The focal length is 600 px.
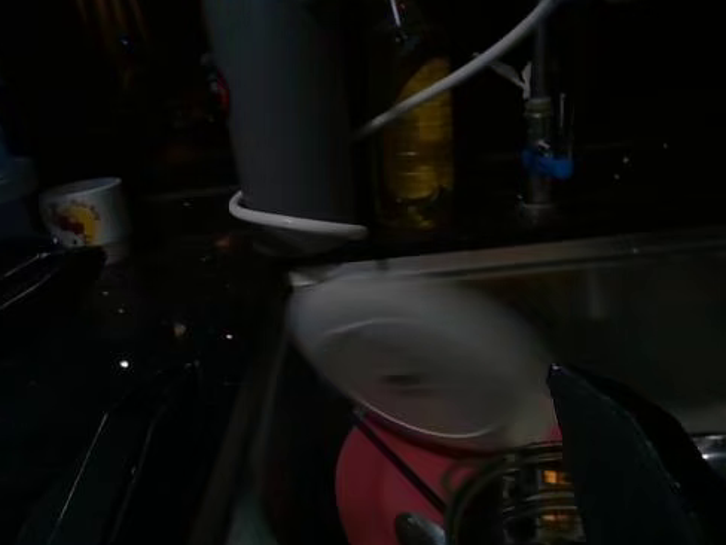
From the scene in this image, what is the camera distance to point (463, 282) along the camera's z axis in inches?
23.43

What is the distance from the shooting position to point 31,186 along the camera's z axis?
0.580 meters

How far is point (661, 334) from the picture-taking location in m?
0.596

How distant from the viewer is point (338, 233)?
55.9cm

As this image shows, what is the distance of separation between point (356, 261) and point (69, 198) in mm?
301

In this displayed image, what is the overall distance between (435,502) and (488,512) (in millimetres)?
40

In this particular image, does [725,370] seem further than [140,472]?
Yes

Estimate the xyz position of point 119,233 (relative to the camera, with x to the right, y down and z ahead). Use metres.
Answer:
(-0.264, -0.043, 0.640)

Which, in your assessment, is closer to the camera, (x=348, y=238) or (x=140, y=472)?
(x=140, y=472)

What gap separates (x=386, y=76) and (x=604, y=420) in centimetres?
56.4

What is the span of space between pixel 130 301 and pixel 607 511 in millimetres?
495

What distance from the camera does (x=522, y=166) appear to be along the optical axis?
638 millimetres

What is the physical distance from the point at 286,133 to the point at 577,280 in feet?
1.012

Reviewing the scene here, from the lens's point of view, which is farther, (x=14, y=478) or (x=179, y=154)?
(x=179, y=154)

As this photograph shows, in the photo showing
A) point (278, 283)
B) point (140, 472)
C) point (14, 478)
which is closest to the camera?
point (140, 472)

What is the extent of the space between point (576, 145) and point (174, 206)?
0.432 metres

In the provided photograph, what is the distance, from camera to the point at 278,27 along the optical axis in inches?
20.50

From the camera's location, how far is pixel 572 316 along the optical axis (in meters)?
0.594

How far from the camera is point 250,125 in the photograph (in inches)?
21.99

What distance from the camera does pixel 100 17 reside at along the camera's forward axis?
2.084ft

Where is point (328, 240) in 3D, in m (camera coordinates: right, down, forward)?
(-0.034, -0.031, 0.582)

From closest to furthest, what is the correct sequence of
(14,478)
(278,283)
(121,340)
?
(14,478) → (121,340) → (278,283)

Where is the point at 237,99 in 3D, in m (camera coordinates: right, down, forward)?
(-0.116, -0.159, 0.554)
